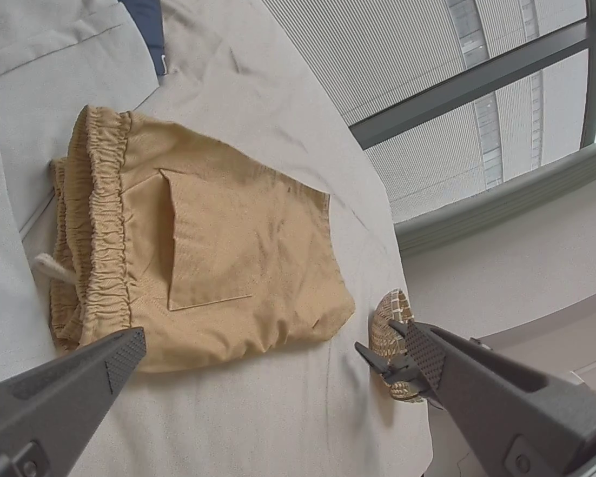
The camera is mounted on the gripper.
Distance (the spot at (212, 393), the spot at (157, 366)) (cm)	8.6
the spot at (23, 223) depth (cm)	12.5
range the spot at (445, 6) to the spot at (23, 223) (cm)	154.8
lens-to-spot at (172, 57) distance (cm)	29.2
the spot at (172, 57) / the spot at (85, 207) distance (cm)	26.8
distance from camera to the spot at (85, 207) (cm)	14.0
